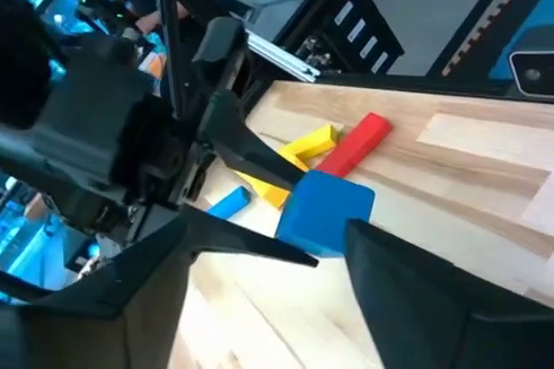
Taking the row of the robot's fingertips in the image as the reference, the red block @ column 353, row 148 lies above it.
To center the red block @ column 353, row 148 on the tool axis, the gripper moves 110 mm to the right and 53 mm down.
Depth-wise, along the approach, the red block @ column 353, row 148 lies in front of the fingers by 265 mm.
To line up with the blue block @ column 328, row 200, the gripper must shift right.
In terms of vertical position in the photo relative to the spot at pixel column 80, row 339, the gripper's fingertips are further up.
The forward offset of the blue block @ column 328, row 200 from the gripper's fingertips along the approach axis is 44 mm.
